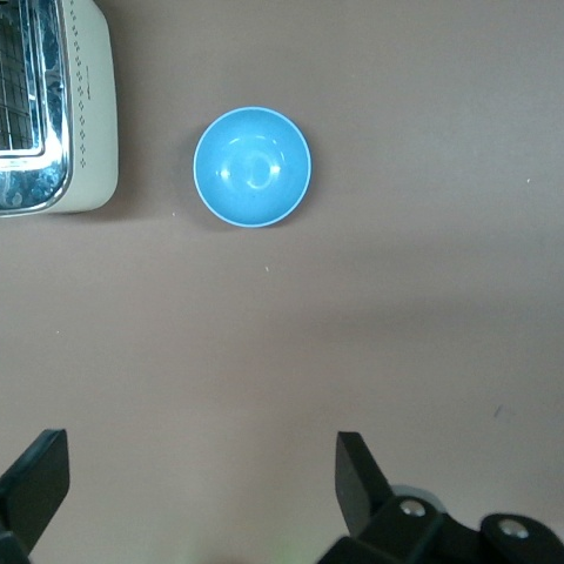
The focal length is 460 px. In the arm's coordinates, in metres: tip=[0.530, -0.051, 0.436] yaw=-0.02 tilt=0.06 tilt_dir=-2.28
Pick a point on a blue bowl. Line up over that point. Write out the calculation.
Blue bowl: pixel (252, 161)
Where the gripper would land: (236, 288)
Offset right in the image ≈ 0.023 m
Offset up in the image ≈ 0.159 m
Image right, in the arm's axes = (cos(yaw), sin(yaw)) = (cos(-0.02), sin(-0.02)) = (1.000, -0.020)
Image up, in the arm's axes = (-sin(yaw), cos(yaw)) = (0.020, 1.000)
Move = offset right · image right + offset up · image up = 0.023 · (1.000, -0.020) + 0.159 · (0.020, 1.000) = (0.026, 0.159) m
New position = tip + move = (0.530, -0.051) + (0.026, 0.159) = (0.556, 0.108) m
Distance to move = √(0.026² + 0.159²) = 0.161 m
Already lined up (within 0.02 m)? 0.161 ≥ 0.02, so no
